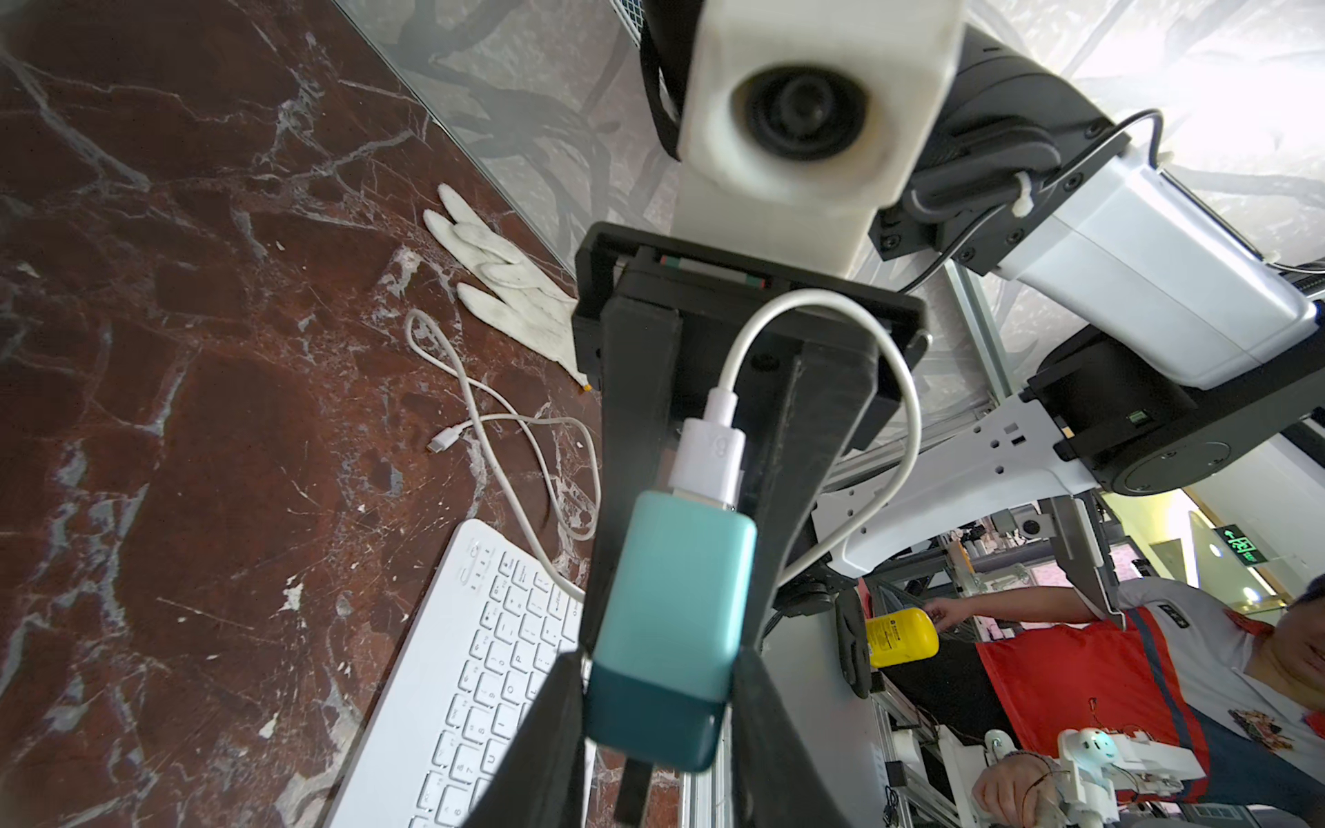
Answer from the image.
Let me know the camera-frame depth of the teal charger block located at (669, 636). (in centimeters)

8.6 cm.

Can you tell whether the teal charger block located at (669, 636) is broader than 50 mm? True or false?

False

